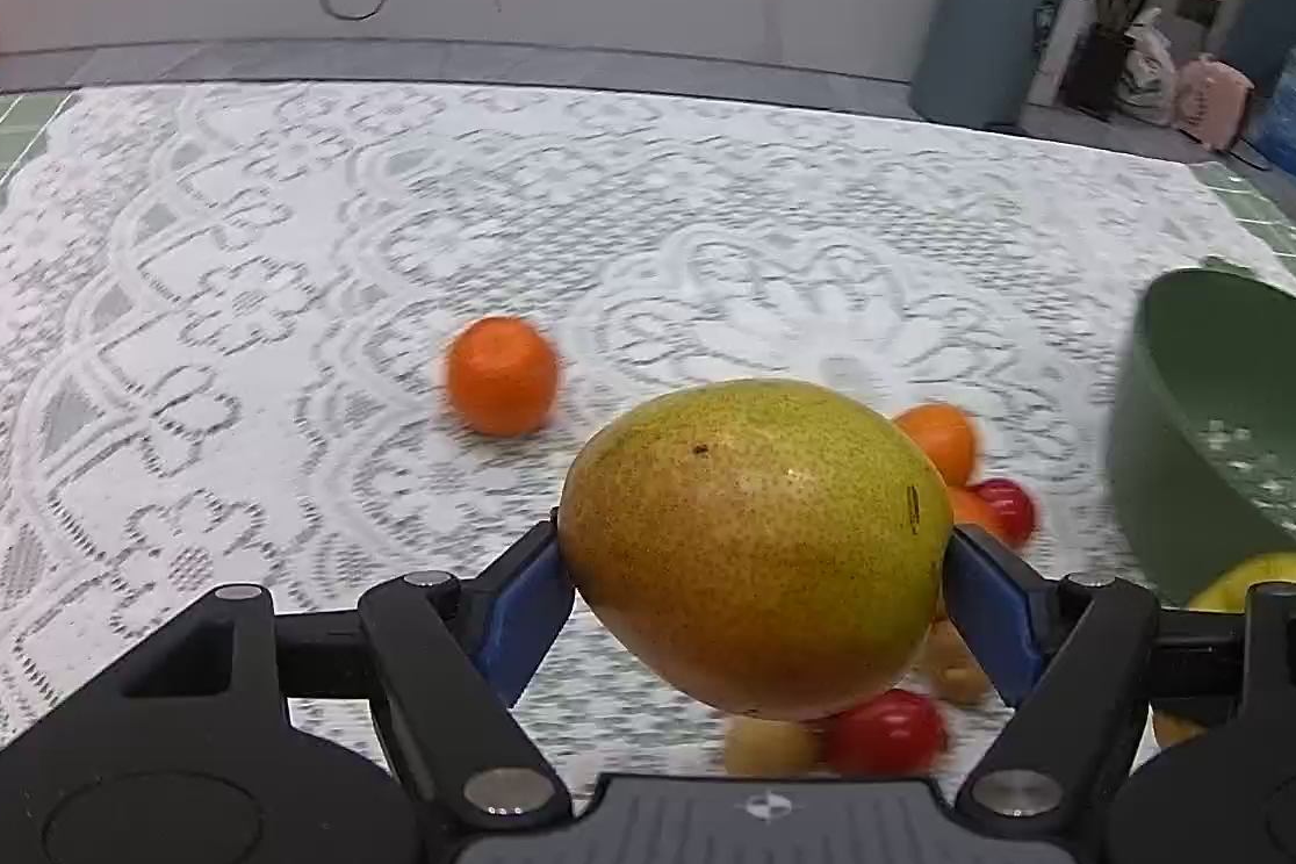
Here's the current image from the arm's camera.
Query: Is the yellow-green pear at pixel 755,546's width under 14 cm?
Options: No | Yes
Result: Yes
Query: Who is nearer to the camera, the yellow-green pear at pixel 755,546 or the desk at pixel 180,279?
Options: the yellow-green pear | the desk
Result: the yellow-green pear
